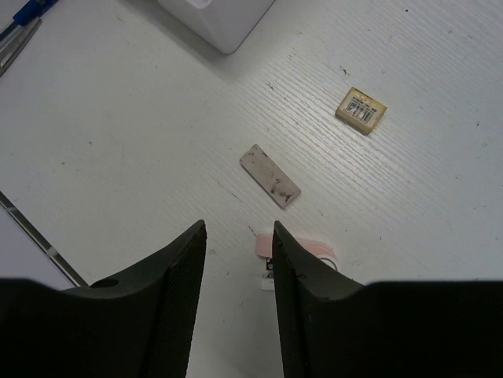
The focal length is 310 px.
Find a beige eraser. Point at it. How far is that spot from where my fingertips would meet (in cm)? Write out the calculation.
Where the fingertips would meet: pixel (238, 228), depth: about 14.9 cm
Beige eraser: pixel (358, 110), depth: about 23.7 cm
Ahead = object depth - fingertip depth = 23.7 - 14.9 = 8.8 cm
Right of the fingertips: about 8.9 cm
Down from the fingertips: about -8.1 cm
Distance = sqrt(ahead^2 + right^2 + down^2) = sqrt(8.8^2 + 8.9^2 + (-8.1)^2) = 14.9 cm
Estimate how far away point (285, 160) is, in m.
0.26
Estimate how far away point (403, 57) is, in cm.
24.4
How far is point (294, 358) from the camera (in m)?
0.07
